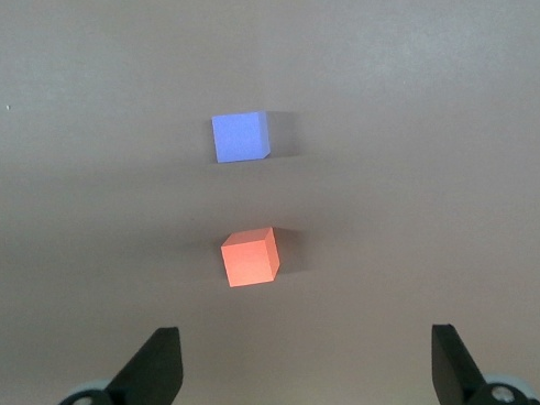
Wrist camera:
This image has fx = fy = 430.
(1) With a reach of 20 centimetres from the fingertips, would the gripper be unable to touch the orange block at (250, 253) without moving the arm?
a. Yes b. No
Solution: a
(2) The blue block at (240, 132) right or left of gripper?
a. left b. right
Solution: a
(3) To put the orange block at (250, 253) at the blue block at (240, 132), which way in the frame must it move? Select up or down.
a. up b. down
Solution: a
